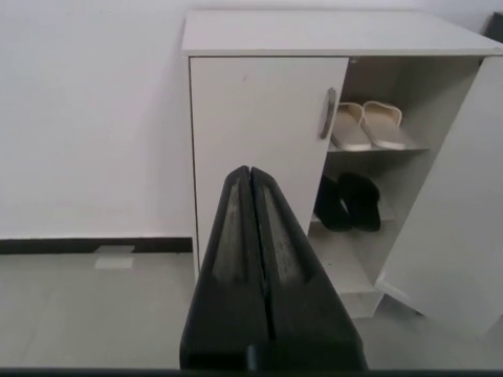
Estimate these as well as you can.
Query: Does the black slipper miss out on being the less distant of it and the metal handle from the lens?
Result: Yes.
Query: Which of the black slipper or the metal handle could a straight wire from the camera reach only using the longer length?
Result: The black slipper.
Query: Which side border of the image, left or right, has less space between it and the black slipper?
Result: Right.
